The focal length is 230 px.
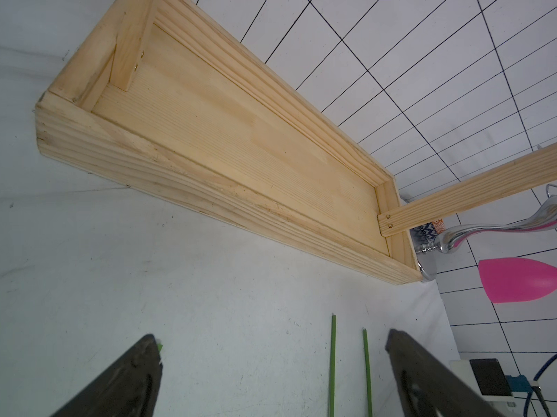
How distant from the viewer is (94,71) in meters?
0.173

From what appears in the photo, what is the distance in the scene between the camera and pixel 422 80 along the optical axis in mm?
450

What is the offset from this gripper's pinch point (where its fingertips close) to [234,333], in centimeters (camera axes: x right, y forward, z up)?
(-3.9, 13.5, -6.6)

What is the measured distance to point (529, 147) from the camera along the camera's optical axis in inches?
22.79

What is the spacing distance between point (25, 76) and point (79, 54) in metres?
0.059

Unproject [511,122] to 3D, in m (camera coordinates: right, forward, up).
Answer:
(0.492, 0.523, 0.173)

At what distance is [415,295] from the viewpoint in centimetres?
55.0

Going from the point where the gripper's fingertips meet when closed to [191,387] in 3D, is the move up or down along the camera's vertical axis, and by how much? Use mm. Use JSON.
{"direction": "down", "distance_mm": 88}

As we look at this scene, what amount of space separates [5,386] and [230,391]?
15.2cm

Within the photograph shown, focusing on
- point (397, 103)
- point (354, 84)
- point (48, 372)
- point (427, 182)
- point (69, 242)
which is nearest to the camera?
point (48, 372)

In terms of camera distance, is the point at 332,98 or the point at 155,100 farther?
the point at 332,98

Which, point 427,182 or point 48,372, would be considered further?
point 427,182

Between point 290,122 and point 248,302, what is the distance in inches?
10.98

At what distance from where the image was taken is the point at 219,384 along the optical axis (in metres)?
0.204

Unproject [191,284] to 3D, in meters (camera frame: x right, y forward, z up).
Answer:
(-0.082, 0.217, -0.067)

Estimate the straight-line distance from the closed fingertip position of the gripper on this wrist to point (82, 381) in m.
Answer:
0.146

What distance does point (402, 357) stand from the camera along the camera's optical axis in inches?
3.39

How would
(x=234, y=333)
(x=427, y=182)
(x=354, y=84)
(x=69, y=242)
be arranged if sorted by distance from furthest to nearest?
(x=427, y=182), (x=354, y=84), (x=234, y=333), (x=69, y=242)

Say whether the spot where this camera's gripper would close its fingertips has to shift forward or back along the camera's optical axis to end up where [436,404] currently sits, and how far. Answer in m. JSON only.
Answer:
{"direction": "back", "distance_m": 0.025}

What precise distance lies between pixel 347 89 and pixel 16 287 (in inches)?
20.30

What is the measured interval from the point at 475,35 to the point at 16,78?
586mm

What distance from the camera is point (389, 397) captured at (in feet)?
1.179

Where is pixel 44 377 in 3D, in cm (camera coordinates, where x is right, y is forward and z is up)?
(-14.4, 13.6, -9.7)

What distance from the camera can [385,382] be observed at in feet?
1.199

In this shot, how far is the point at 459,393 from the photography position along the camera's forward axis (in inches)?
2.59

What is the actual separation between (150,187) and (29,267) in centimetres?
9.6

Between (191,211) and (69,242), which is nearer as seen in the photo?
(69,242)
